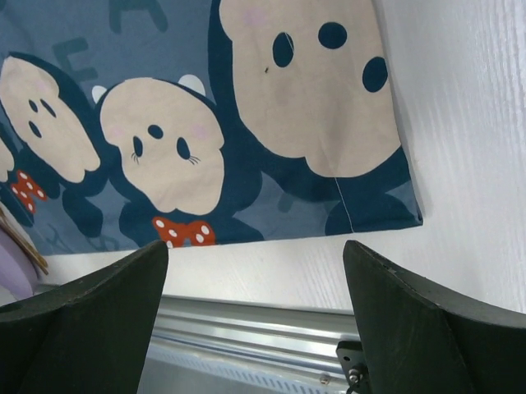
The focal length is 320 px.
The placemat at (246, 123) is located 11 centimeters from the end effector's fingertips.
